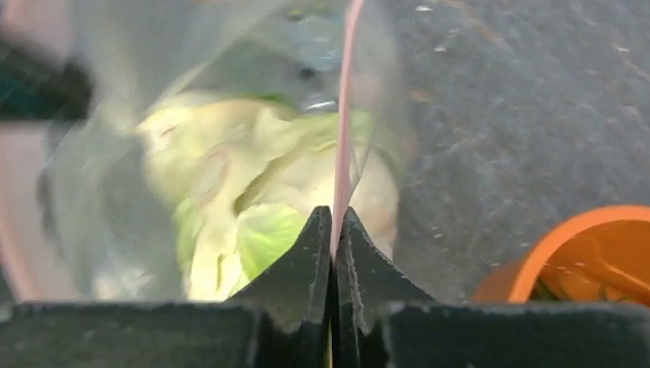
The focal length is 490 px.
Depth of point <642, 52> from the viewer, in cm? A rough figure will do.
47 centimeters

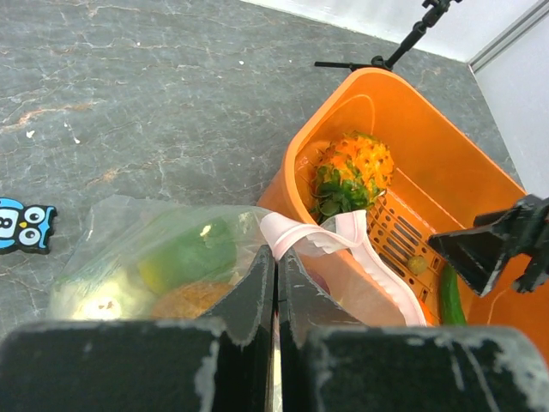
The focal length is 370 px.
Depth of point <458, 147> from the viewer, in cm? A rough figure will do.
49 centimeters

